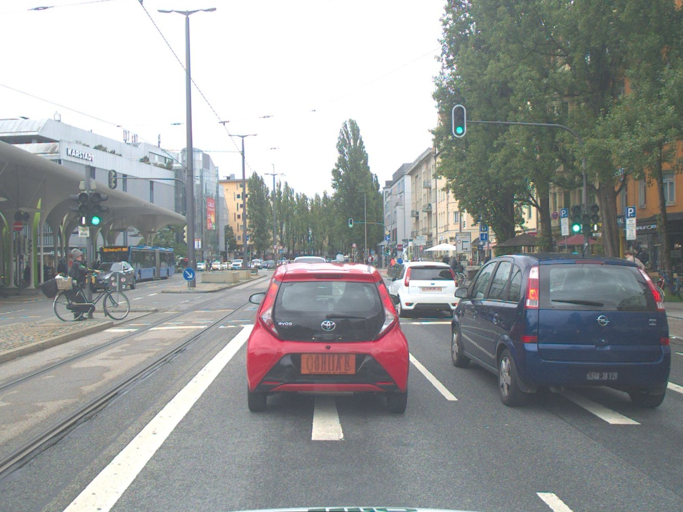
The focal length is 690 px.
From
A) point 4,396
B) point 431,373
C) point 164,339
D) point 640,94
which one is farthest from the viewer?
point 640,94

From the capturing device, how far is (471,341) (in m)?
9.36

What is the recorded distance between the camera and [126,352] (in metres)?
11.2

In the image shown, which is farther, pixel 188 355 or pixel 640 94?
pixel 640 94

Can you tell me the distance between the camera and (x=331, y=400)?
7044mm

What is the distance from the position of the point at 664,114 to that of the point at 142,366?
17.3 metres

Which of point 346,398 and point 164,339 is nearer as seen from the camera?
point 346,398

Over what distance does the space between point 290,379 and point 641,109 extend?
18.1 meters

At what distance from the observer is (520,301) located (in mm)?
7144

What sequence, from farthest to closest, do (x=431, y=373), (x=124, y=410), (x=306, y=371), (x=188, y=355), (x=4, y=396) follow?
(x=188, y=355) → (x=431, y=373) → (x=4, y=396) → (x=124, y=410) → (x=306, y=371)

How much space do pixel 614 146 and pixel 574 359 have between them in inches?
547

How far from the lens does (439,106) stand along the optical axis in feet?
159

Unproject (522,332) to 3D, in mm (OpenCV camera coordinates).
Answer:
(1803, 725, 6919)

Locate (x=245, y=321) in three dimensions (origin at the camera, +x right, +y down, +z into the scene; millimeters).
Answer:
(-2351, 1533, 16788)

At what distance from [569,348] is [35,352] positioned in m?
8.55

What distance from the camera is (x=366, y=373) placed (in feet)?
21.2

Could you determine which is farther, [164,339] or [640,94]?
[640,94]

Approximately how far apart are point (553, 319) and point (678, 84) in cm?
1452

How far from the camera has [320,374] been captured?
6.43 m

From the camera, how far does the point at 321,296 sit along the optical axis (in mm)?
6518

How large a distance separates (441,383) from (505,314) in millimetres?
1432

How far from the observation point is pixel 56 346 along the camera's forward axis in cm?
1219

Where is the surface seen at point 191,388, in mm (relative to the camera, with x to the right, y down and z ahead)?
(-1756, 1470, 8003)
